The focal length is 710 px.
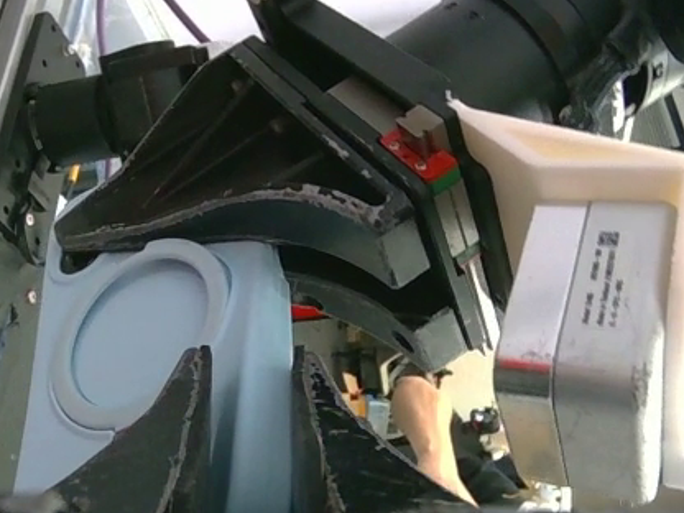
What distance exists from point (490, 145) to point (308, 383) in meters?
0.063

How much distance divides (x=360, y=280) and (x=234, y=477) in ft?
0.244

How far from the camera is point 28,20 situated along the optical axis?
531 mm

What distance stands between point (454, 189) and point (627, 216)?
1.49 inches

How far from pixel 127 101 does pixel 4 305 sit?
0.529 ft

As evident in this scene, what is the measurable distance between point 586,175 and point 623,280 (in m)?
0.022

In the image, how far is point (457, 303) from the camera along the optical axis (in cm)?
17.1

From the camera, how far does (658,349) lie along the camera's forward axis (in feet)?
0.361

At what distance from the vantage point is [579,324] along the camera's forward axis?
0.114 meters

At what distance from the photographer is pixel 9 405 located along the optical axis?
44.4 centimetres

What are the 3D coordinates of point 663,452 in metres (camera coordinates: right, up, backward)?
(0.055, -0.034, -0.130)

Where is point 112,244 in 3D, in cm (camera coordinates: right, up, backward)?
(-6.7, 0.4, -20.0)

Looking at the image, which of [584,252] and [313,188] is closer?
[584,252]

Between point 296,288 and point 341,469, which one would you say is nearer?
point 341,469

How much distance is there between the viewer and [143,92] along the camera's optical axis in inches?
18.24

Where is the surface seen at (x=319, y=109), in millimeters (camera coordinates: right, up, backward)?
(-6, 36, -174)

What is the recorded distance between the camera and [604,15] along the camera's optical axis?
0.614ft

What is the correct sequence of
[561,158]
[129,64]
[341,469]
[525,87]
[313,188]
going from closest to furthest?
[341,469] < [561,158] < [313,188] < [525,87] < [129,64]

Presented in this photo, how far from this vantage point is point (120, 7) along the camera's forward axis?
0.718 m

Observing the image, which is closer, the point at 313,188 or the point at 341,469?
the point at 341,469

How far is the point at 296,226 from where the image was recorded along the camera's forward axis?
0.562ft

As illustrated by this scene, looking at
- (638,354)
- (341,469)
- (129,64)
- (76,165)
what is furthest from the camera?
(76,165)

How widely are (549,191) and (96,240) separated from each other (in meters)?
0.129
